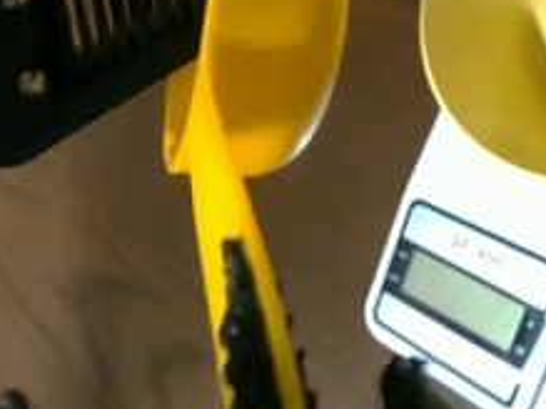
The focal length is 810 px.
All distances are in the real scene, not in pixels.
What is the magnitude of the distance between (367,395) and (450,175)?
10.4 cm

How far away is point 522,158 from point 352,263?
14.0 centimetres

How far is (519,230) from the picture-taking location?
11.91 inches

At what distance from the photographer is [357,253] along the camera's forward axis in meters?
0.38

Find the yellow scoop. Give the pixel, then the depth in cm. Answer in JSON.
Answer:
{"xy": [270, 13], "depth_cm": 15.6}

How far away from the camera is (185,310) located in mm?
444

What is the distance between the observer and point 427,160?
33.1 cm

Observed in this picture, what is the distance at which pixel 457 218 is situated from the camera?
0.32 metres

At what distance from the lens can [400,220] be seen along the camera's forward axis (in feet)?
1.11

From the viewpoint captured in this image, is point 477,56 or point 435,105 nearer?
point 477,56

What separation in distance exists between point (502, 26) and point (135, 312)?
10.80 inches

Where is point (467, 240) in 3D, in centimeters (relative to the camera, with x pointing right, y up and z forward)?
(7.3, -1.3, 31.7)

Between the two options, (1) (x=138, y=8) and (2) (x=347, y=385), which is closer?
(1) (x=138, y=8)

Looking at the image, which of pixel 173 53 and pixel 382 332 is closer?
pixel 173 53

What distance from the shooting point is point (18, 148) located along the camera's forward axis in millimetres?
188

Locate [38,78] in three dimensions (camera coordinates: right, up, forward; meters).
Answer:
(-0.055, 0.030, 0.185)

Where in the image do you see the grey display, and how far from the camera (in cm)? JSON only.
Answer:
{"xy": [467, 298], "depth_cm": 31.6}

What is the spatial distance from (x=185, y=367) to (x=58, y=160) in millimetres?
192

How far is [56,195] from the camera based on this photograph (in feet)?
1.79
